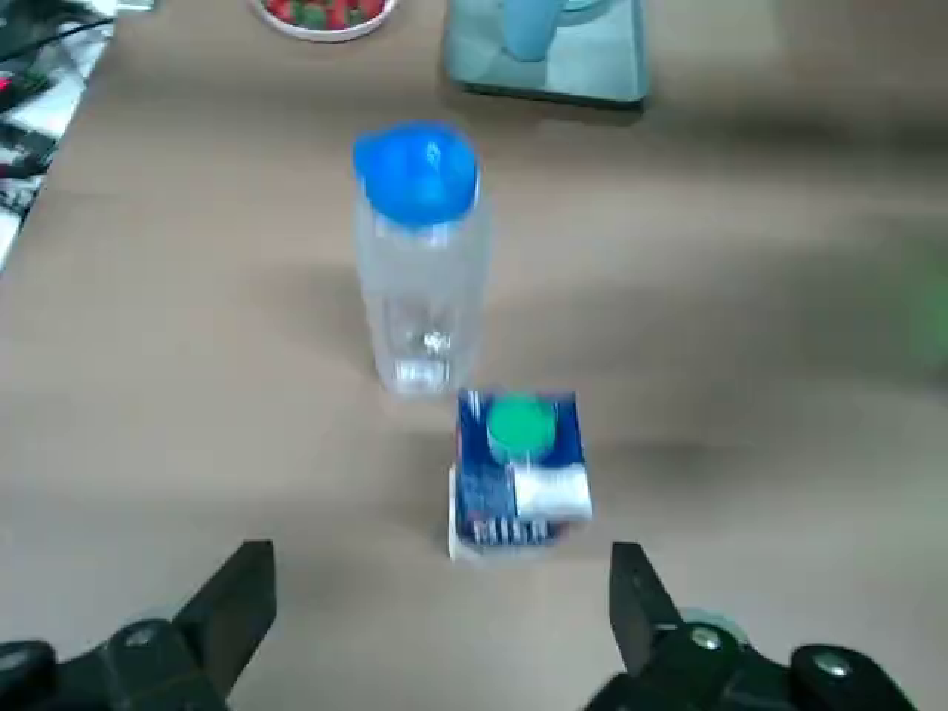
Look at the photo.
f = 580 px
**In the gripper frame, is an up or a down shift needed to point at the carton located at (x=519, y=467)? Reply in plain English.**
To aim directly at the carton located at (x=519, y=467), the end effector must shift, in its own frame, down.

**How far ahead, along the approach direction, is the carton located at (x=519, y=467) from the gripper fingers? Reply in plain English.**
The forward offset of the carton located at (x=519, y=467) from the gripper's fingertips along the gripper's pointing direction is 14.7 cm.

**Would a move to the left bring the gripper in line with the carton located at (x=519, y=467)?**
no

